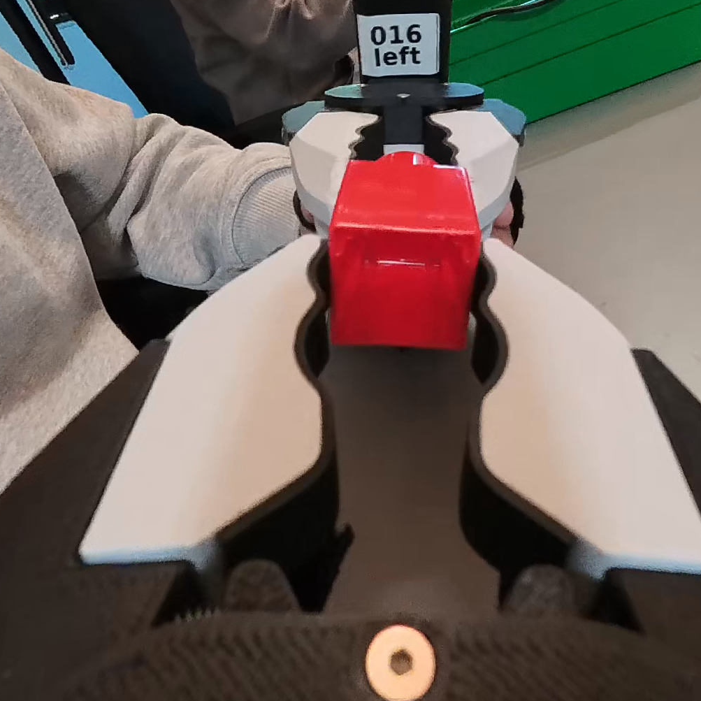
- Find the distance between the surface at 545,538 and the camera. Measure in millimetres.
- 69 millimeters
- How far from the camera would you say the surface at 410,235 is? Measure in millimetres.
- 113 millimeters
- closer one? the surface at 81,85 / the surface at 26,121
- the surface at 26,121
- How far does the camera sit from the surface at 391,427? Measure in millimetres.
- 265 millimeters
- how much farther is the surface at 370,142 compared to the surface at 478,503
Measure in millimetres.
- 125 millimeters
